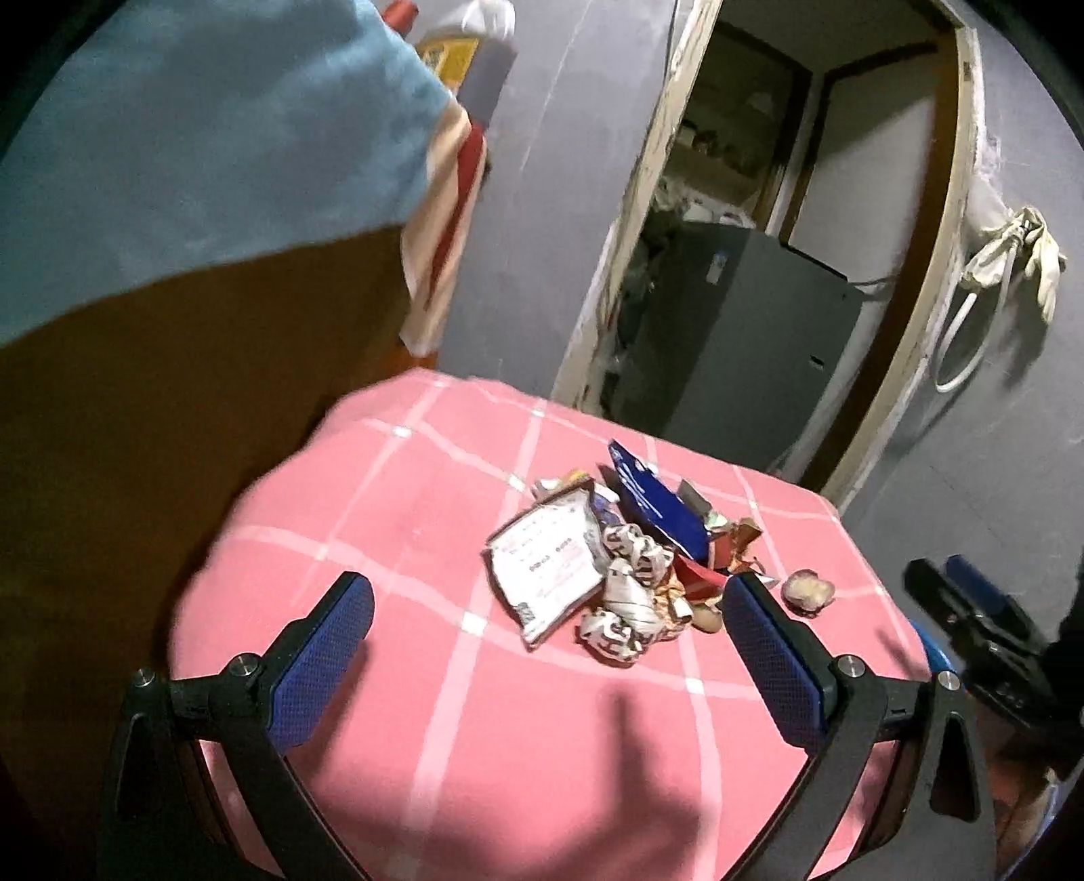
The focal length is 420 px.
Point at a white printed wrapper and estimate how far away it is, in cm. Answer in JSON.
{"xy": [547, 561], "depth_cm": 18.0}
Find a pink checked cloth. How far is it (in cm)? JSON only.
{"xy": [461, 753], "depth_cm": 11.2}
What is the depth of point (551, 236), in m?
0.567
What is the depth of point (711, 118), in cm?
134.0
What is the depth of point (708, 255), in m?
1.040
